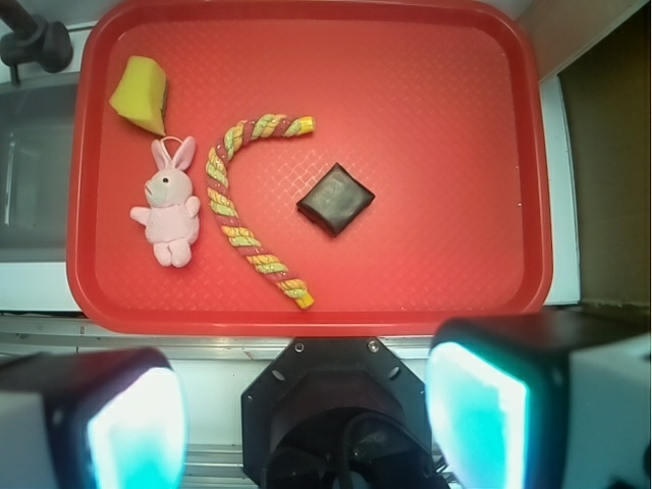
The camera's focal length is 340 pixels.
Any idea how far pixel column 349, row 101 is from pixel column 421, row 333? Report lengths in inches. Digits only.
8.1

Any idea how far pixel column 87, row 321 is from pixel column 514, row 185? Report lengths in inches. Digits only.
15.3

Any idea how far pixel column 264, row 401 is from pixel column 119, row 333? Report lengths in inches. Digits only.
5.0

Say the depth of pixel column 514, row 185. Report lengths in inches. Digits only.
11.3

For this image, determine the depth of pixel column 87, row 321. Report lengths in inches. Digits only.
10.9

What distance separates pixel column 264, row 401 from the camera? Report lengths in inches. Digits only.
10.2

